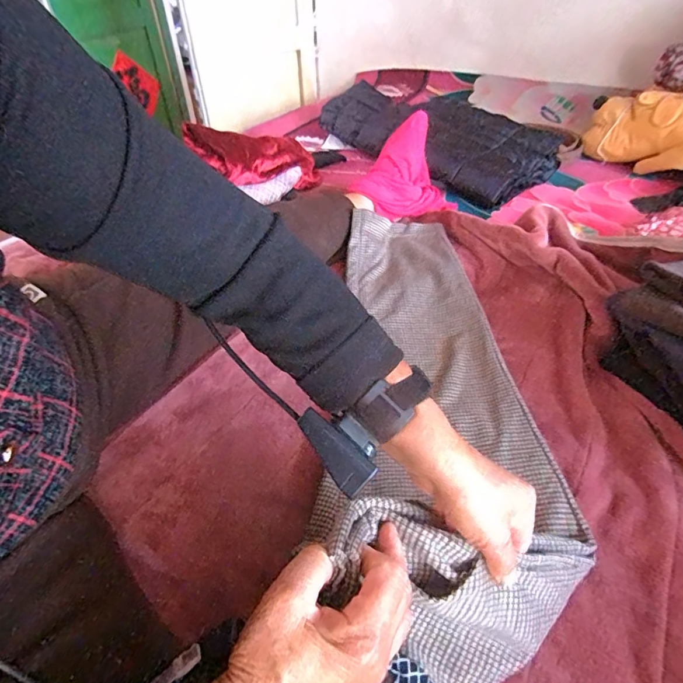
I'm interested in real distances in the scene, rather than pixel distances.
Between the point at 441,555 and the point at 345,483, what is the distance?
0.09m

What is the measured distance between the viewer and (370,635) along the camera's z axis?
0.807 feet

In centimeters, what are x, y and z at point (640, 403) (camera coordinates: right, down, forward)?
(36.9, 7.7, 54.8)

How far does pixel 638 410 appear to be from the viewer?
0.54m

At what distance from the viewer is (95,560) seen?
1.260ft

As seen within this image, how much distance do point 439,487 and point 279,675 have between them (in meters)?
0.15

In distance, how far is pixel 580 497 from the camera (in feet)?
1.55

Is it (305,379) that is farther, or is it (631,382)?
(631,382)

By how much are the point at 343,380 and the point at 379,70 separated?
1666 mm

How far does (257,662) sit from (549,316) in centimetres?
59.0

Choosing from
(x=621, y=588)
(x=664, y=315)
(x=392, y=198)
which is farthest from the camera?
(x=392, y=198)

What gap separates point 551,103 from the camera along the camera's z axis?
1.32 metres

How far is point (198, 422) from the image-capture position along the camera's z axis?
0.56 m

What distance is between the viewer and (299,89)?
1775mm

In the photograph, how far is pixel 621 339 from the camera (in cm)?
57.9

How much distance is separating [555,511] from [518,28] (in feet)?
4.85

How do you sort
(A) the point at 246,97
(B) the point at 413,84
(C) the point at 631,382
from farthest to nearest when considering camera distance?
(A) the point at 246,97, (B) the point at 413,84, (C) the point at 631,382

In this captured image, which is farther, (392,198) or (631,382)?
(392,198)

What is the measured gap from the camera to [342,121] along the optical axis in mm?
1228

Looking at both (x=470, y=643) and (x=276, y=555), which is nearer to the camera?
(x=470, y=643)

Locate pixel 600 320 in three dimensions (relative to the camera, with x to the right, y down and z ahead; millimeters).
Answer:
(362, -29, 620)

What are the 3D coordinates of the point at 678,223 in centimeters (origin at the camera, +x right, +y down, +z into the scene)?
(53.3, -18.7, 70.1)

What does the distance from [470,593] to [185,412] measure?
392 mm
